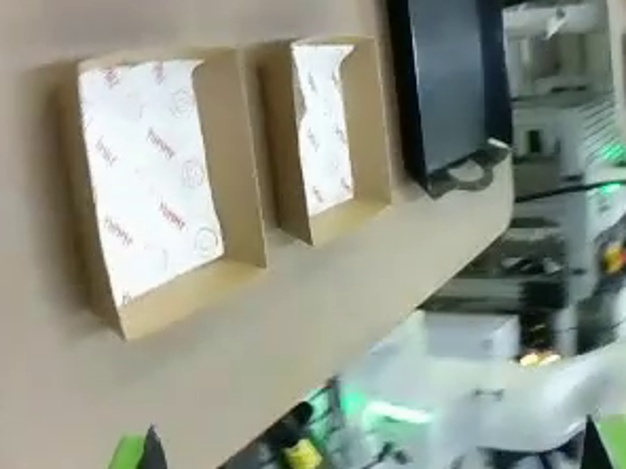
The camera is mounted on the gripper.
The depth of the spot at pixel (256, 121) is 0.52 m.
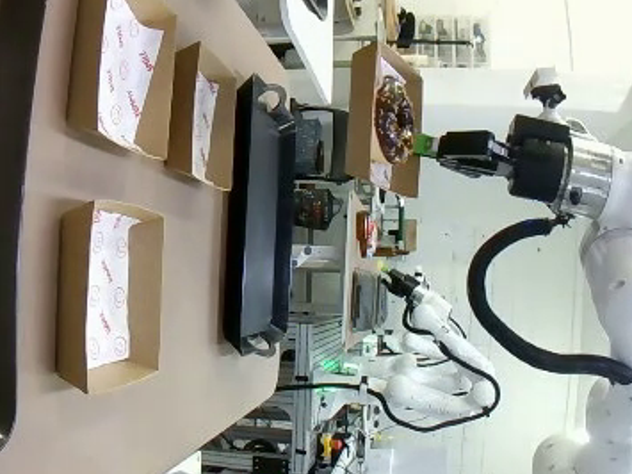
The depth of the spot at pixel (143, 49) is 0.57 m.
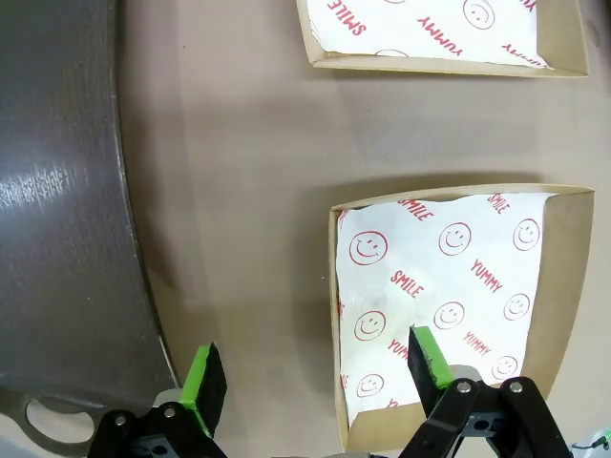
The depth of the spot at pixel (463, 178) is 0.15 m.
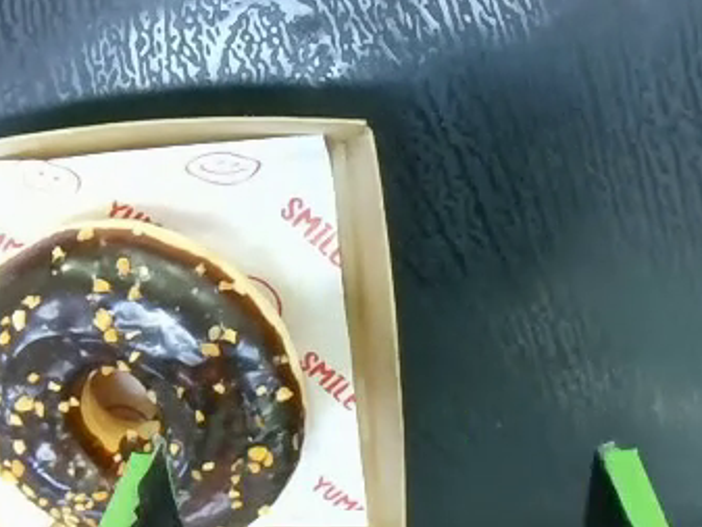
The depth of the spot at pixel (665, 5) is 0.17 m.
